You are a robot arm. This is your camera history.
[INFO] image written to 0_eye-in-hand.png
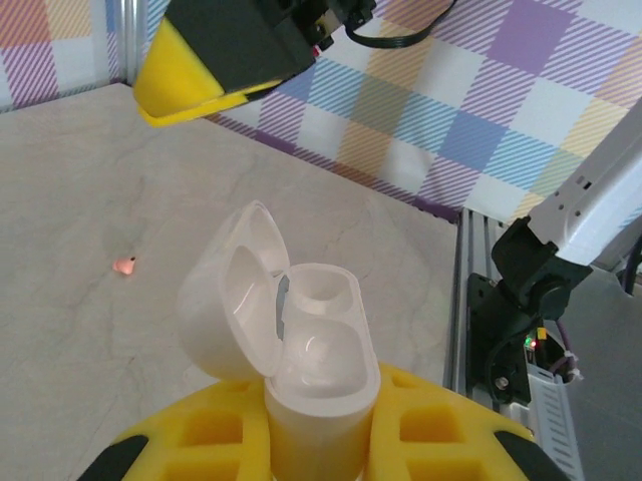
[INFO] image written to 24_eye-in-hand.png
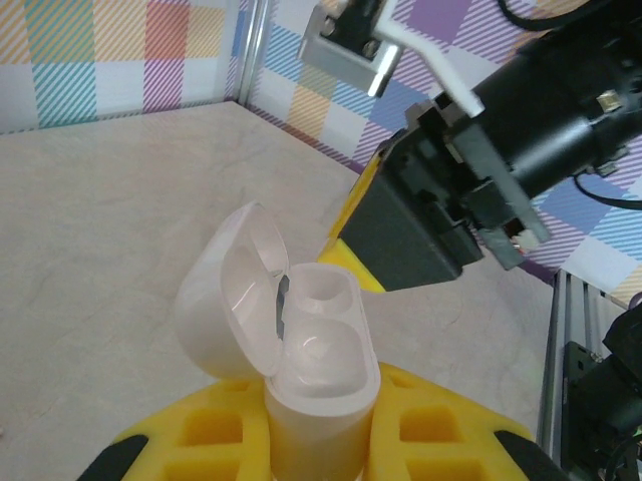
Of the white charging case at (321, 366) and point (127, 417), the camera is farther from point (127, 417).
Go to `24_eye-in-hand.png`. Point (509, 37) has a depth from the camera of 61.1 centimeters.
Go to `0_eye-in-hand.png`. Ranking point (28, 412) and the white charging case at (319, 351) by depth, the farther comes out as point (28, 412).
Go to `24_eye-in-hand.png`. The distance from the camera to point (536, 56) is 15.2 centimeters.
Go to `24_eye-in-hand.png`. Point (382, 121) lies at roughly 76.4 centimeters from the camera.
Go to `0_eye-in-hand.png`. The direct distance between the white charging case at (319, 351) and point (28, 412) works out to 31.9 centimeters.
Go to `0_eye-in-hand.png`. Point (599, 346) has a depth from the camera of 52.9 centimeters.
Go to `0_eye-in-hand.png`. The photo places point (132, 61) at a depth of 79.8 centimeters.
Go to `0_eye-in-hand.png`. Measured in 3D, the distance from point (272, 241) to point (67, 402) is 29.5 centimeters.
